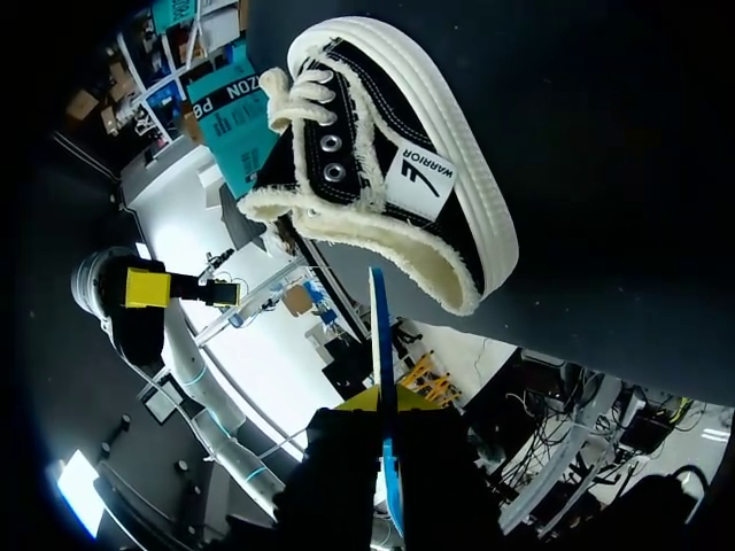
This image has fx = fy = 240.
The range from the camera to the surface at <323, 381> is 3.40m.
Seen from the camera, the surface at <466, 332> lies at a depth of 0.27m.
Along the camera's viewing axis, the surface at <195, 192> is 2.34m out.
